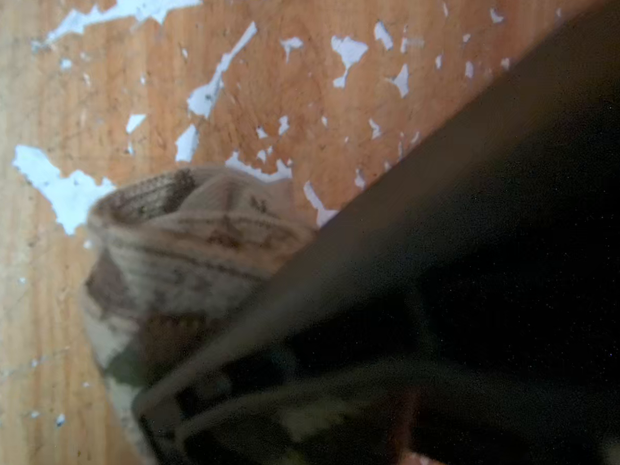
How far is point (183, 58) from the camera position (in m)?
0.084

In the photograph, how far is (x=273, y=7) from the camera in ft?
0.316

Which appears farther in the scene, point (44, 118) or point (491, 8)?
point (491, 8)

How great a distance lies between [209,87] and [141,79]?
17 millimetres

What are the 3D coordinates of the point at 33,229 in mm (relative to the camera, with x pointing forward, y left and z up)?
(68, 62, 1)

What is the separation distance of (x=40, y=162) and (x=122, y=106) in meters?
0.022

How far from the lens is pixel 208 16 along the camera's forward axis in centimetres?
8.6

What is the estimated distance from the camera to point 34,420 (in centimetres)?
7.2

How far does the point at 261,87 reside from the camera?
9.7 cm

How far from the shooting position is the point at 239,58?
92mm

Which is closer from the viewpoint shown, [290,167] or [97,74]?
[97,74]

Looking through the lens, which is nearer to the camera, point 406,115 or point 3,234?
point 3,234

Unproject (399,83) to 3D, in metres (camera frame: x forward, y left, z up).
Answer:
(0.127, -0.029, 0.047)

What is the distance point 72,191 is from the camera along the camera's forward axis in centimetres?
7.2

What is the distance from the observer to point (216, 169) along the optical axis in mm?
90

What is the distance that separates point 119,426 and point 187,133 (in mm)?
74

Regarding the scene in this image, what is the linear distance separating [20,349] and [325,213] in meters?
0.089

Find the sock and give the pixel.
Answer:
(188, 252)
